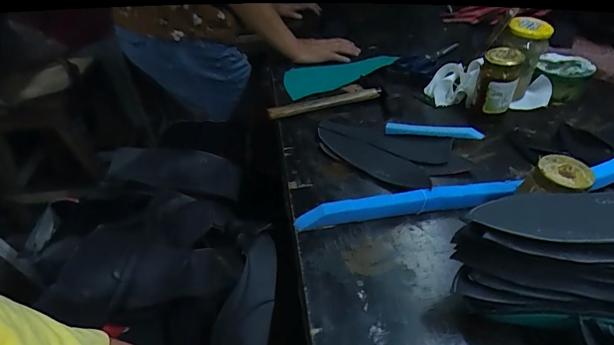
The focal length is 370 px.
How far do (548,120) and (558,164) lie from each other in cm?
25.5

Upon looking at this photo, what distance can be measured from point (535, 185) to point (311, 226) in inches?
10.23

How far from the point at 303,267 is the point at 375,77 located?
42.1 centimetres

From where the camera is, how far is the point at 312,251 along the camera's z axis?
1.464ft

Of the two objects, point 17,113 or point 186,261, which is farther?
point 17,113

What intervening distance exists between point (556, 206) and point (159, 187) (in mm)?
639

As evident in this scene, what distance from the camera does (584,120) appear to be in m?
0.60

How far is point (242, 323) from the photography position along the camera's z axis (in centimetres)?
44.9

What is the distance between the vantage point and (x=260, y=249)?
1.632ft

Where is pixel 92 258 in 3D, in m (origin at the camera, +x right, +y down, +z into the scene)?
(-0.323, 0.130, 0.561)

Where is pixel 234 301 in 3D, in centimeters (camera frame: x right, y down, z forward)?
(-8.9, 15.7, 45.4)

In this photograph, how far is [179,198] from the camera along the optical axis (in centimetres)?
70.2

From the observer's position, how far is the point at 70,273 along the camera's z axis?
52.7 centimetres

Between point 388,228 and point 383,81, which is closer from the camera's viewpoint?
point 388,228

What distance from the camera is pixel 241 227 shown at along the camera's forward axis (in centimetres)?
50.6

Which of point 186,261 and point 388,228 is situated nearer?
point 388,228

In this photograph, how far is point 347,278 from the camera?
41.8cm

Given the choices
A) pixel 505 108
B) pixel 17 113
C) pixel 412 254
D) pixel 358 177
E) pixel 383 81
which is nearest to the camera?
pixel 412 254

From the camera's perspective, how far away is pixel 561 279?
0.33 m

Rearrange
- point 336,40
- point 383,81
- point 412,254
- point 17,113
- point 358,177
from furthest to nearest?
point 17,113
point 336,40
point 383,81
point 358,177
point 412,254

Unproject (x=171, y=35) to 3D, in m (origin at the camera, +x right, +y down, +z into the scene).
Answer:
(-0.354, -0.357, 0.969)

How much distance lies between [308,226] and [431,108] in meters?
0.34

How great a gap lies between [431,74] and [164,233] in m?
0.53
